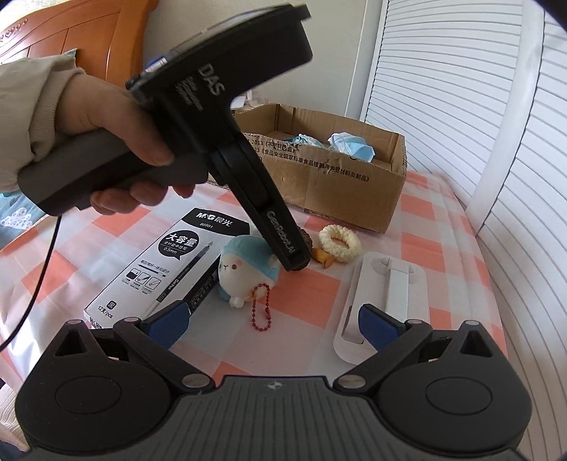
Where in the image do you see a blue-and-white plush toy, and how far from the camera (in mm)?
(243, 269), 182 mm

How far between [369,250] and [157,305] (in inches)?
8.25

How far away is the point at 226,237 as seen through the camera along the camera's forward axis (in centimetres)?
22.6

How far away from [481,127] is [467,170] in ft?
0.305

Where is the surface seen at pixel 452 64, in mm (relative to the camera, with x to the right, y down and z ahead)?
(403, -408, 394)

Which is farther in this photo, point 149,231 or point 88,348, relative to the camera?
point 149,231

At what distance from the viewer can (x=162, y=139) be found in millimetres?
120

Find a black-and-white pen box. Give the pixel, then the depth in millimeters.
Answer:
(166, 262), 197 millimeters

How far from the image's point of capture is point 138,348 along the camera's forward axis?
70 mm

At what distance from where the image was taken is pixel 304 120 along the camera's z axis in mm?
474

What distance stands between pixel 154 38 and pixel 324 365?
1153 millimetres

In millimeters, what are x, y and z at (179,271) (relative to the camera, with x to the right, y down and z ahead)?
(-72, 21, 190)

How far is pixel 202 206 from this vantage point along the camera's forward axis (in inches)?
11.89

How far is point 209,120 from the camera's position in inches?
4.23

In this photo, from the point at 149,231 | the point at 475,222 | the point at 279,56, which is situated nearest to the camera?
the point at 279,56

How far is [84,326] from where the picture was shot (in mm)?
75

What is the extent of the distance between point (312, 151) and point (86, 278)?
25.4cm

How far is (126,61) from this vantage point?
2.037ft

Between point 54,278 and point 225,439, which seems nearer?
point 225,439
